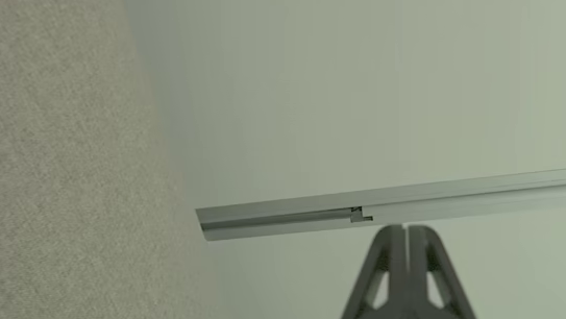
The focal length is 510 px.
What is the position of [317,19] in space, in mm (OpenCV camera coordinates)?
(30, -124, 464)

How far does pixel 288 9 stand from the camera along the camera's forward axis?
46.7 centimetres

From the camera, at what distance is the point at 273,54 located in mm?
493

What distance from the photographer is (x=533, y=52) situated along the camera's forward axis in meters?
0.436

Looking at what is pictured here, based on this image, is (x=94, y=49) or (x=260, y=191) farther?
(x=260, y=191)

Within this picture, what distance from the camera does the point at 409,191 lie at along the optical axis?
0.539 m

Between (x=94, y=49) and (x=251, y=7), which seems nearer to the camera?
(x=94, y=49)

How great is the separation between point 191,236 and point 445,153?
0.832ft

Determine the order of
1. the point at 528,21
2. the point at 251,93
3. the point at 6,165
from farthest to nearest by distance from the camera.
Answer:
the point at 251,93, the point at 528,21, the point at 6,165

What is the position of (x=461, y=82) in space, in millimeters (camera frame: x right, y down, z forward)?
(164, -73, 465)

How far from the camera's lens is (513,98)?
1.518 feet

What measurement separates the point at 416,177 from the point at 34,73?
0.363 meters

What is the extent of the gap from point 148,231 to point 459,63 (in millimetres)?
294

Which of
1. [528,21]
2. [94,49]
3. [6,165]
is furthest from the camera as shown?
[528,21]

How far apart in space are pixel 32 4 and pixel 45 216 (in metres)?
0.099

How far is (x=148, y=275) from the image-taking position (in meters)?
0.346

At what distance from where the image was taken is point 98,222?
301mm

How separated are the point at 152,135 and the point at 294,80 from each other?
16.1 cm

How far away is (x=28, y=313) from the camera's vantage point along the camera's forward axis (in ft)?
0.796

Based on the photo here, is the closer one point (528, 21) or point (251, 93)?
point (528, 21)

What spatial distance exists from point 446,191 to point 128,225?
1.066 ft

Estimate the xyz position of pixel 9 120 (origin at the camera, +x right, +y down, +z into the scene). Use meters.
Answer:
(-0.112, -0.016, 0.248)

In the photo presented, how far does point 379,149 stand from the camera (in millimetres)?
520
